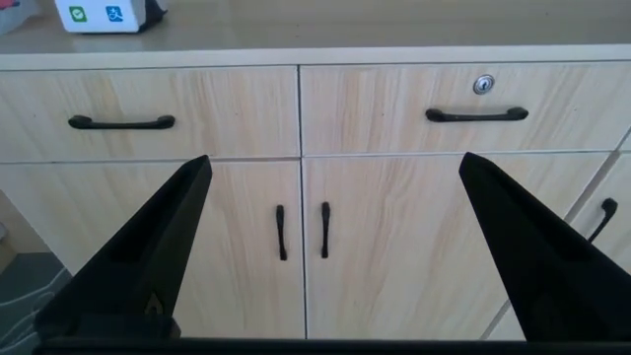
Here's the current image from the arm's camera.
hey which is further back, the surface at (430, 123) or the surface at (301, 52) The surface at (430, 123)
What is the true 3D distance from the surface at (430, 123) to the surface at (50, 89)? Approximately 477 mm
Quick sanity check: the surface at (624, 42) more than 700 mm out from the camera? No
